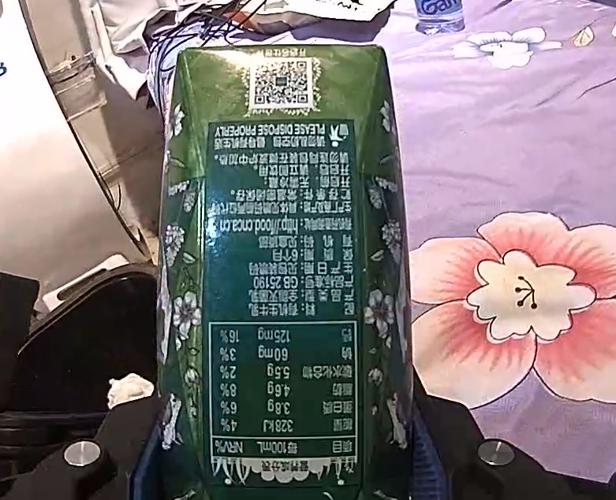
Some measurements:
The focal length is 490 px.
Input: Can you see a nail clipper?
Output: No.
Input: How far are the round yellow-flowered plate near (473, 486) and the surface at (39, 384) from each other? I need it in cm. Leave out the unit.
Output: Not in view.
